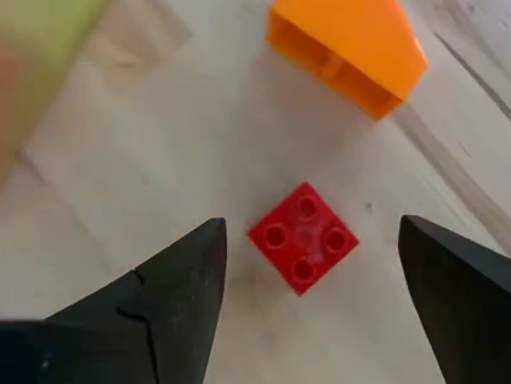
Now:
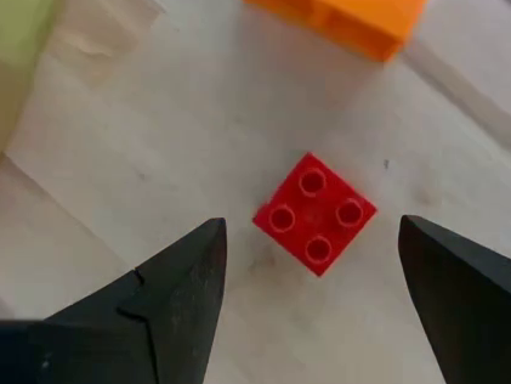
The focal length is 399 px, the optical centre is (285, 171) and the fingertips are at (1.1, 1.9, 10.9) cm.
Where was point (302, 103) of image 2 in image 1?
[303, 140]
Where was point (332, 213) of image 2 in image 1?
[320, 238]
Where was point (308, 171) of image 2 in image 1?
[304, 197]
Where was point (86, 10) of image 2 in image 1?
[124, 23]
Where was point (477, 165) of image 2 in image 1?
[445, 219]
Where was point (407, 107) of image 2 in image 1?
[392, 160]
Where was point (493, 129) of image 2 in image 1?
[460, 190]
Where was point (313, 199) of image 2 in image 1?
[305, 223]
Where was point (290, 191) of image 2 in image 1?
[286, 212]
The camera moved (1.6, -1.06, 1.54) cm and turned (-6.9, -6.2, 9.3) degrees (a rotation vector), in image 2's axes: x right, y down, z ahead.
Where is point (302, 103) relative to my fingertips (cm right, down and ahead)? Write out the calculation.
Match in image 1: (303, 140)
Lens distortion: small
With the camera's turn undone = (303, 140) rotated by (6.9, 6.2, -9.3) degrees = (338, 84)
Parallax in x = 338 - 302 = 36 px
Pixels from centre = 338 - 285 = 53 px
Depth = (focal length · move right - pixels from centre · move ahead) / parallax = (399 · 1.6 - 53 · 1.54) / 36 = (638.4 - 81.62) / 36 = 556.78 / 36 = 15.5 cm
Right of the camera = (x - centre x) · depth / focal length = (302 - 285) · 15.5 / 399 = 0.7 cm
Down from the camera = (y - centre y) · depth / focal length = (103 - 171) · 15.5 / 399 = -2.6 cm
Offset = (right, down, depth) - fingertips = (0.7, -2.6, 15.5) - (1.1, 1.9, 10.9) = (-0.4, -4.5, 4.6) cm
Between the fingers? no
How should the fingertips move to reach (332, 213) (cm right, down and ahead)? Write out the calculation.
Match in image 1: (320, 238)
Lens distortion: small
With the camera's turn undone = (320, 238) rotated by (6.9, 6.2, -9.3) degrees = (370, 180)
Parallax in x = 370 - 332 = 38 px
Pixels from centre = 370 - 285 = 85 px
Depth = (focal length · move right - pixels from centre · move ahead) / parallax = (399 · 1.6 - 85 · 1.54) / 38 = (638.4 - 130.9) / 38 = 507.5 / 38 = 13.4 cm
Right of the camera = (x - centre x) · depth / focal length = (332 - 285) · 13.4 / 399 = 1.6 cm
Down from the camera = (y - centre y) · depth / focal length = (213 - 171) · 13.4 / 399 = 1.4 cm
Offset = (right, down, depth) - fingertips = (1.6, 1.4, 13.4) - (1.1, 1.9, 10.9) = (0.5, -0.5, 2.5) cm
Between the fingers? no
